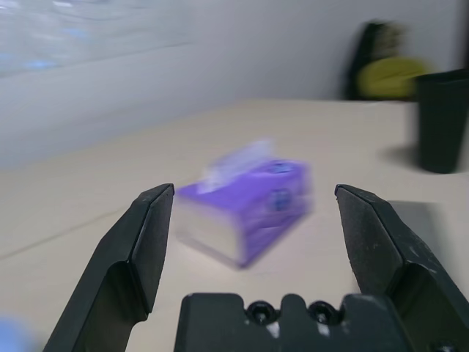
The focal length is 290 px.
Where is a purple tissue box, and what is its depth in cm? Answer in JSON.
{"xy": [233, 221], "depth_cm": 25.1}
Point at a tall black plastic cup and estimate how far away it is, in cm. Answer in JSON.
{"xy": [442, 92], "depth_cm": 32.7}
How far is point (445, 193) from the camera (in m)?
0.32
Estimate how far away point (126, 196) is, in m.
0.49
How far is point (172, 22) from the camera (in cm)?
129.5
